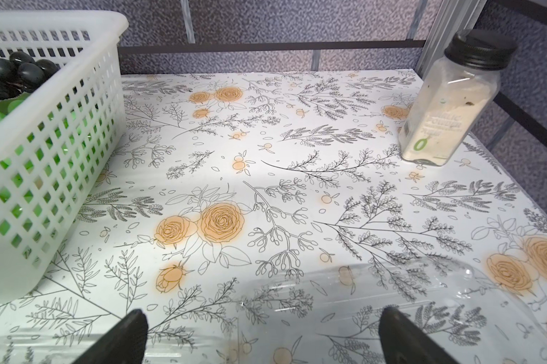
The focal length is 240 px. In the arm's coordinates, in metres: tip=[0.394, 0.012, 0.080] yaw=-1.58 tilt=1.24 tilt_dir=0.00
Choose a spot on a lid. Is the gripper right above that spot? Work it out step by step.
Lid: pixel (481, 50)
Spot straight below the gripper: (263, 360)
Offset right in the picture ≈ 0.170 m
Offset up in the picture ≈ 0.172 m
Picture right, in the arm's axes = (cos(yaw), sin(yaw)) = (cos(-1.58), sin(-1.58)) = (-0.009, -1.000)
Picture up, in the arm's axes = (-sin(yaw), cos(yaw)) = (1.000, -0.009)
Move = offset right × picture right + offset up × picture up = 0.170 × (-0.009, -1.000) + 0.172 × (1.000, -0.009) = (0.170, -0.172) m
Goal = tip + move = (0.394, 0.012) + (0.170, -0.172) = (0.564, -0.160) m
Length of the move = √(0.170² + (-0.172)²) = 0.242 m
Lined up (within 0.02 m)? 0.242 ≥ 0.02, so no
